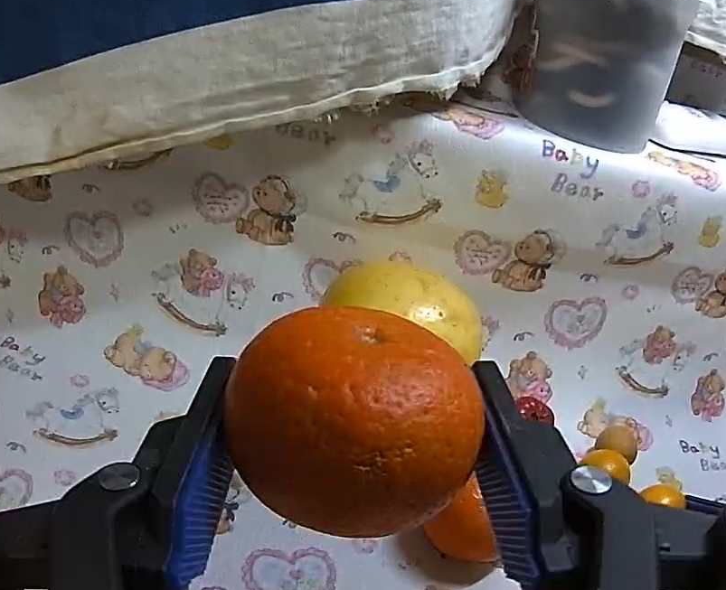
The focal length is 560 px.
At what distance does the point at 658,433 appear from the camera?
11.55 inches

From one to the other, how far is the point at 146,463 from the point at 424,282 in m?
0.158

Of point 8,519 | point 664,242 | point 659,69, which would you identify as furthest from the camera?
point 664,242

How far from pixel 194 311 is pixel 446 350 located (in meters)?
0.207

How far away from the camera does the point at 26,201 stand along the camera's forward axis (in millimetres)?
256

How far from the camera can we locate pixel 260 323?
0.947ft

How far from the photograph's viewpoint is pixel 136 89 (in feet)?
0.618

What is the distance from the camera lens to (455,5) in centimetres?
19.7

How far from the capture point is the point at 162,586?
0.226 feet

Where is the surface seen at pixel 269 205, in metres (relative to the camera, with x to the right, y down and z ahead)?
(-0.045, -0.043, 0.264)

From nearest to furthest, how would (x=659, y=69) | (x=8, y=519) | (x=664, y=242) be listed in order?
(x=8, y=519) → (x=659, y=69) → (x=664, y=242)

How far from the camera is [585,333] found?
29.6 centimetres

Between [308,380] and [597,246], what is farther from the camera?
[597,246]

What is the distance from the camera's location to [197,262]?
27.5 centimetres

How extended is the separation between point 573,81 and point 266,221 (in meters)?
0.167

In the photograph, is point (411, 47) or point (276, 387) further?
point (411, 47)

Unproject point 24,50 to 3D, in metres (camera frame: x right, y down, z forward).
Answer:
(-0.135, -0.093, 0.174)

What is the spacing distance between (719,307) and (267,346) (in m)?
0.300

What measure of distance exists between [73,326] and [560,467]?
0.899ft

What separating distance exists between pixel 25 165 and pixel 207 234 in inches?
3.96

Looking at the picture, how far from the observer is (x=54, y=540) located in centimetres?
6.5

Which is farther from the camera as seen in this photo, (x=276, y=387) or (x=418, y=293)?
(x=418, y=293)

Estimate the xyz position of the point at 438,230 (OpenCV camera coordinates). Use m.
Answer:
(0.036, -0.031, 0.266)
